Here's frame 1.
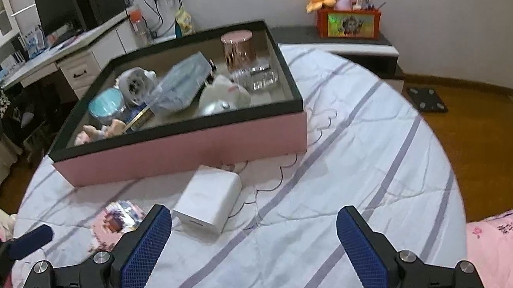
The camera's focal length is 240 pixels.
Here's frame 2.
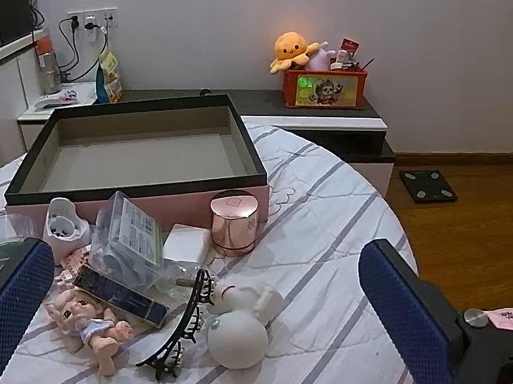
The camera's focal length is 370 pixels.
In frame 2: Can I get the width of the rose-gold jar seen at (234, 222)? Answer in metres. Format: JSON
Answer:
{"value_m": 0.045}
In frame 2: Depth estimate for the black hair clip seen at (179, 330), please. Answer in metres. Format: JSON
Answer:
{"value_m": 0.244}
